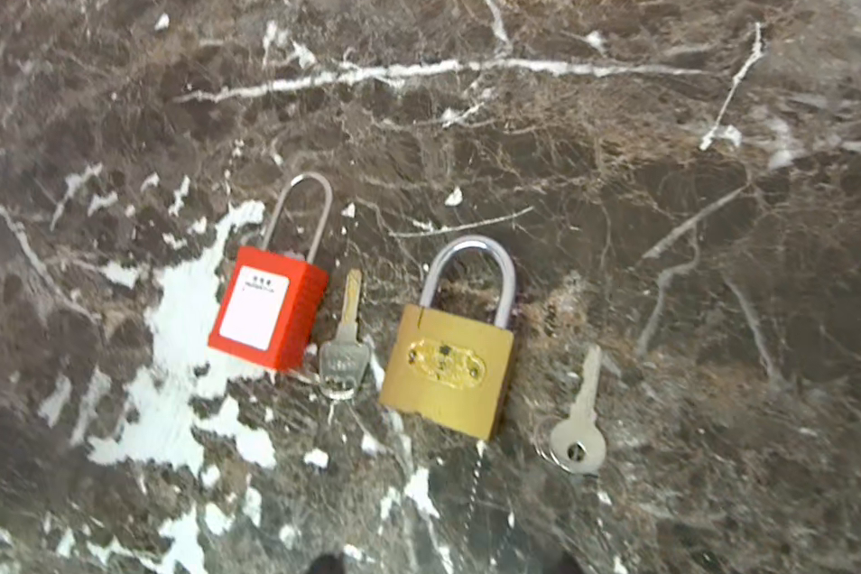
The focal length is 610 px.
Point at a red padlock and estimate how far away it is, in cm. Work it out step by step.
Pixel: (264, 323)
Edge pixels: (239, 252), (326, 282)
Size in the image = √((326 − 239)² + (282 − 252)²) = 92 px
True size ≈ 4.3 cm
Distance from the camera = focal length × true size ÷ size in the image = 610 × 4.3 ÷ 92 = 28.5 cm
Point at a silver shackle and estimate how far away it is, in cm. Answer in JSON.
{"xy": [486, 245], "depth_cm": 24.7}
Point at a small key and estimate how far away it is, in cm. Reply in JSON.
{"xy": [578, 444], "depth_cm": 22.1}
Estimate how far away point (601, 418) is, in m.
0.22
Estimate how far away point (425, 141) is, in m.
0.28
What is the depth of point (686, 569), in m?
0.20
